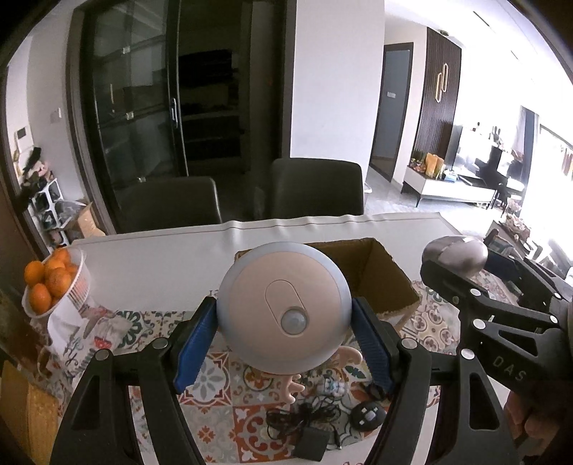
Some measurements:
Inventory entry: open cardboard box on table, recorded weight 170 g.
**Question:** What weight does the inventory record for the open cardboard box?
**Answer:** The inventory records a weight of 170 g.

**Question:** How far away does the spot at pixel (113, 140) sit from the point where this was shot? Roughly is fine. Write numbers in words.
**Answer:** forty-three inches

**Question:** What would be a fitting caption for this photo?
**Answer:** A black gripper holds a round white object over a table with an open box and a floral cloth.

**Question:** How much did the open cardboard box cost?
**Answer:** Can't tell from the photo

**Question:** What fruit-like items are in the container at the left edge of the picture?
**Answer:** Oranges

